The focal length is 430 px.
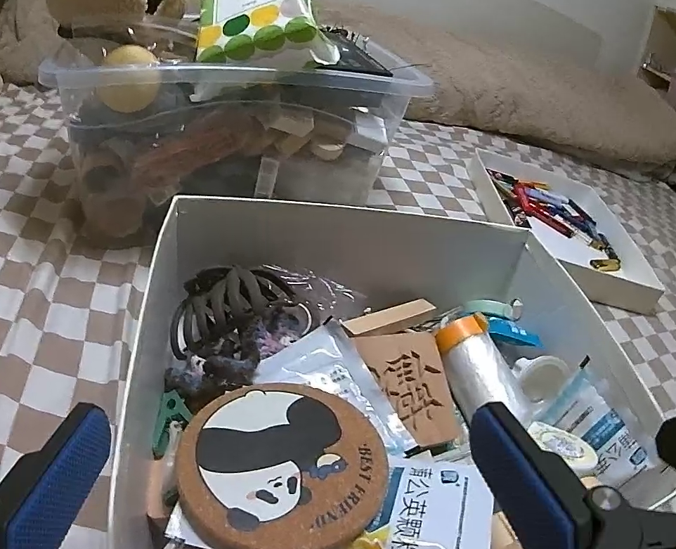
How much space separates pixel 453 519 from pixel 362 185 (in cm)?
38.6

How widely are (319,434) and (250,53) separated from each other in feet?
0.95

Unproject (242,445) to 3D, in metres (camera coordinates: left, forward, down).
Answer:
(0.042, 0.182, 0.078)

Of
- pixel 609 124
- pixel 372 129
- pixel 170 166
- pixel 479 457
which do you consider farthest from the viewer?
pixel 609 124

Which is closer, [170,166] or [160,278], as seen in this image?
[160,278]

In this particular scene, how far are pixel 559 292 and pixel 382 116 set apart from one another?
0.25 meters

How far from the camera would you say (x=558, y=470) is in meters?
0.08

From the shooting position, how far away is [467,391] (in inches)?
10.18

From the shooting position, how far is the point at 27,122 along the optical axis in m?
0.54

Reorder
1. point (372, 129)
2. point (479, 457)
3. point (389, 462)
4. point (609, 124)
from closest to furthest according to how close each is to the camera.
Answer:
point (479, 457) → point (389, 462) → point (372, 129) → point (609, 124)

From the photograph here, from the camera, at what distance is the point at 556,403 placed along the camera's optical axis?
26.3cm

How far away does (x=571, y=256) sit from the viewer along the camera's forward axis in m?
0.59

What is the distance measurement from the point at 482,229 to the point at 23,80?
88.2 cm

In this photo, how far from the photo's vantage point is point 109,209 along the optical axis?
381 millimetres

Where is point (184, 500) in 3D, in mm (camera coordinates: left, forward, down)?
(61, 153, 94)

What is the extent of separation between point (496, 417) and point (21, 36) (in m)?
1.00

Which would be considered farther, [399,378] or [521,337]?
[521,337]

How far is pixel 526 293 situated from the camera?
0.37 m

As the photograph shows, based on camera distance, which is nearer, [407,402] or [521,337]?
[407,402]

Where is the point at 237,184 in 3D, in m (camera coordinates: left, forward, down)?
(0.099, 0.417, -0.090)

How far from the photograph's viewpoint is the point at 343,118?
0.41 meters

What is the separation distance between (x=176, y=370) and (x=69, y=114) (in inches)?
9.66

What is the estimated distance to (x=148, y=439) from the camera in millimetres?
195
